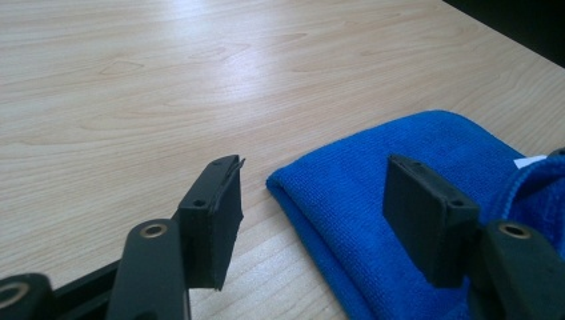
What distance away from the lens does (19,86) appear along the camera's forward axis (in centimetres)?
19.3

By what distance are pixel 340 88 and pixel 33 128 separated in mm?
225

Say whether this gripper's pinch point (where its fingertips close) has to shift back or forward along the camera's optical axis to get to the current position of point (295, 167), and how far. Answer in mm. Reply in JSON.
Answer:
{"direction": "forward", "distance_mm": 47}

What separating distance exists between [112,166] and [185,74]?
0.10 meters

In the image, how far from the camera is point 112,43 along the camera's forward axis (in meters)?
0.24

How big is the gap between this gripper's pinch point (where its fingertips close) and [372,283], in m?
0.06

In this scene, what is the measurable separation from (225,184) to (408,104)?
23.1 cm

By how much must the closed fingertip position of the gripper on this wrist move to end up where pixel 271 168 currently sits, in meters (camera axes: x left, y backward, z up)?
(0.017, -0.075, 0.002)

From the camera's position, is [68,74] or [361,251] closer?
[361,251]

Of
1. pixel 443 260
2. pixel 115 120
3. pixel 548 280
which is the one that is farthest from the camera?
pixel 115 120

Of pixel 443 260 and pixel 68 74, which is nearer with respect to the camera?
pixel 443 260

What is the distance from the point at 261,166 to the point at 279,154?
0.65 inches

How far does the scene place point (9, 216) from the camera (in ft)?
0.46

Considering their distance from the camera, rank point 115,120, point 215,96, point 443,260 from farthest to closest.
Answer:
point 215,96 → point 115,120 → point 443,260

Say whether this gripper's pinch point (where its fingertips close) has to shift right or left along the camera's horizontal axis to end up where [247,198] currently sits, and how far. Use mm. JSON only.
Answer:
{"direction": "left", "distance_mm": 31}

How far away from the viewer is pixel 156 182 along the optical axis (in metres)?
0.17

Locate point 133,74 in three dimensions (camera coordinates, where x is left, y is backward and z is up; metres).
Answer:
(0.115, -0.221, 0.066)

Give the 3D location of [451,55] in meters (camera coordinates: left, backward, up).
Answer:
(-0.205, -0.349, 0.128)

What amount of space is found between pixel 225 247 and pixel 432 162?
0.526 ft

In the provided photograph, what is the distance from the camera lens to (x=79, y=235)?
14.1 cm

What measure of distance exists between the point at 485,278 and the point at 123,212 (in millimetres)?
157

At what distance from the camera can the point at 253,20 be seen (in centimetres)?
31.0

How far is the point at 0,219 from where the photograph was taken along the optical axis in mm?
139

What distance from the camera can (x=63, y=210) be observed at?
14.7cm

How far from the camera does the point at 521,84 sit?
33.6cm

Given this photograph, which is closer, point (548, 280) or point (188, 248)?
point (548, 280)

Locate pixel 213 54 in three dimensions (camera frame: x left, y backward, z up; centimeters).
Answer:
(6.2, -25.8, 9.5)
